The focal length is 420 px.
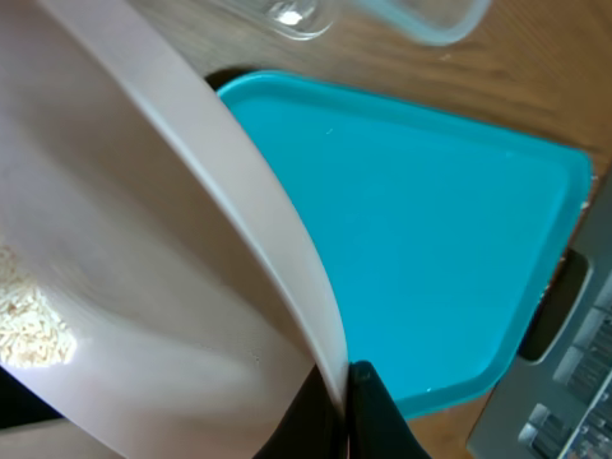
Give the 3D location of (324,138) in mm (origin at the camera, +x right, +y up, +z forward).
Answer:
(12, 57, 261)

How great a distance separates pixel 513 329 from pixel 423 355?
13.9cm

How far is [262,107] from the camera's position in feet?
0.775

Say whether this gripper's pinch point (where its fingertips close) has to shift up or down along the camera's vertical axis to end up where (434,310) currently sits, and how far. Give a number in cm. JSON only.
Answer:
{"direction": "down", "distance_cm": 4.4}

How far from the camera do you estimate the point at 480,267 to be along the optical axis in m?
0.396

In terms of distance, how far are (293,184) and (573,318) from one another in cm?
39.8

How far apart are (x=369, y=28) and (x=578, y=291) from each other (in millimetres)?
396

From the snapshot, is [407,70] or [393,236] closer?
[407,70]

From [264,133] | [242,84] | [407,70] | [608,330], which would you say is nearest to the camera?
[242,84]

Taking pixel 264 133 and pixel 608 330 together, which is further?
pixel 608 330

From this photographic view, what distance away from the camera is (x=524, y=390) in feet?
1.624

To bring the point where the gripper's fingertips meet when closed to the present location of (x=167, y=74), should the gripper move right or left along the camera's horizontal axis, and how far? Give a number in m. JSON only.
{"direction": "left", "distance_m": 0.029}

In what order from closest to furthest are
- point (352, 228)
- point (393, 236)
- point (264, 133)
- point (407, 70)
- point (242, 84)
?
point (242, 84) < point (264, 133) < point (407, 70) < point (352, 228) < point (393, 236)

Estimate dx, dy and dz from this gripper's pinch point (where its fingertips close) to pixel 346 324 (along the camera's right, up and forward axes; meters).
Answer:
(0.026, -0.044, 0.246)

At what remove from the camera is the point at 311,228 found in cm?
28.5

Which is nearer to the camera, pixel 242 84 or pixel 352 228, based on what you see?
pixel 242 84

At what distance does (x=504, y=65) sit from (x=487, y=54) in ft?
0.074

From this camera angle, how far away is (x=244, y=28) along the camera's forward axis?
0.714 ft

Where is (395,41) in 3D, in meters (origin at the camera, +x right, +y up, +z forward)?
(0.057, 0.120, 0.259)

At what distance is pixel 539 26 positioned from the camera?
1.010ft

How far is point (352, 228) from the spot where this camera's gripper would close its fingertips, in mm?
212

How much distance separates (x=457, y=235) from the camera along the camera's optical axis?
36.0cm

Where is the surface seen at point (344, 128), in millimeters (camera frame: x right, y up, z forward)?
(26, 65, 265)

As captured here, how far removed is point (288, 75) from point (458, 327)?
0.317 meters

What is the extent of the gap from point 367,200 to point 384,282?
80 millimetres

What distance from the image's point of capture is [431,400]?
1.464ft

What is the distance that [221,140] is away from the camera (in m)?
0.067
